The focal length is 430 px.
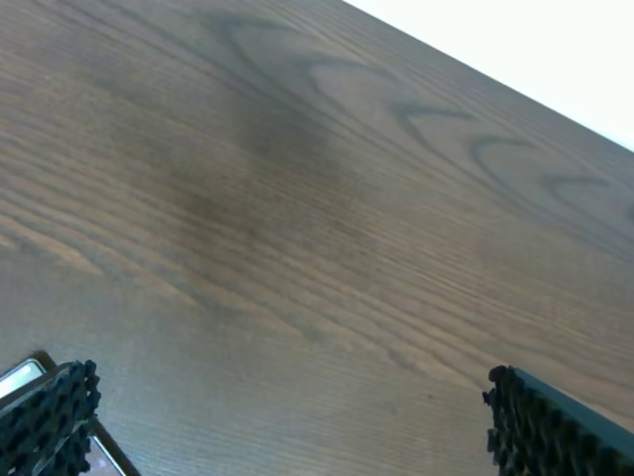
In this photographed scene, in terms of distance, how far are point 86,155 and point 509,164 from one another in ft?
1.40

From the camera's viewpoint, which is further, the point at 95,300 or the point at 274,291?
the point at 274,291

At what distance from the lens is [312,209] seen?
385mm

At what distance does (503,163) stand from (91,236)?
0.42m

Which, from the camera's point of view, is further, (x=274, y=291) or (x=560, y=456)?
(x=274, y=291)

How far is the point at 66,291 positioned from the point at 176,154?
0.14m

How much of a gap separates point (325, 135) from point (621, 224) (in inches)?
15.49

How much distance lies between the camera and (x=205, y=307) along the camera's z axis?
1.087 ft

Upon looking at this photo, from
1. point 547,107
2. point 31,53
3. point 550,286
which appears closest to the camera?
point 31,53

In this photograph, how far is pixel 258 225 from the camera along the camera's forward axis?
0.36 m

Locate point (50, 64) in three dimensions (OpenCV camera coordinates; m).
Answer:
(-0.213, -0.139, 0.333)

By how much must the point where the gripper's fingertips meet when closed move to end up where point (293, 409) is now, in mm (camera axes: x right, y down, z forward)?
(-14, 101, 242)

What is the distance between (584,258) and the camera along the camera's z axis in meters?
0.50

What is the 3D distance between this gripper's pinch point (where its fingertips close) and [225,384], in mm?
249

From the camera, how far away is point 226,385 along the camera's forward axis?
323 mm

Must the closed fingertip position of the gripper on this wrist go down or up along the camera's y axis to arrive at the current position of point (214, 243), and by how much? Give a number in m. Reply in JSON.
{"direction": "up", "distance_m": 0.029}

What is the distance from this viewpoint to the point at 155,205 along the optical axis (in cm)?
33.6

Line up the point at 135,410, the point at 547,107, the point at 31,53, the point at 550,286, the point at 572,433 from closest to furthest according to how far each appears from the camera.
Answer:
1. the point at 572,433
2. the point at 135,410
3. the point at 31,53
4. the point at 550,286
5. the point at 547,107

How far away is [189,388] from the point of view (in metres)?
0.31

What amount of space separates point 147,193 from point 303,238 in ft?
0.44

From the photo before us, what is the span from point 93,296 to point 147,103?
164 millimetres

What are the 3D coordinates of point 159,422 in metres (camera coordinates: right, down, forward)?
(-0.113, 0.131, 0.300)

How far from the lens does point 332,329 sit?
14.35 inches

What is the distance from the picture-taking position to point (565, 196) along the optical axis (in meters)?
0.51

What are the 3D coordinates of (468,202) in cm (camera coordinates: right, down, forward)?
(15.7, -3.7, 45.3)

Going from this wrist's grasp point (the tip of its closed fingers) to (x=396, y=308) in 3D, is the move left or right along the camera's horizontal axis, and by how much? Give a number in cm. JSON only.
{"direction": "right", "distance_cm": 7.6}

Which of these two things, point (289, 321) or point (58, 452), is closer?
point (58, 452)
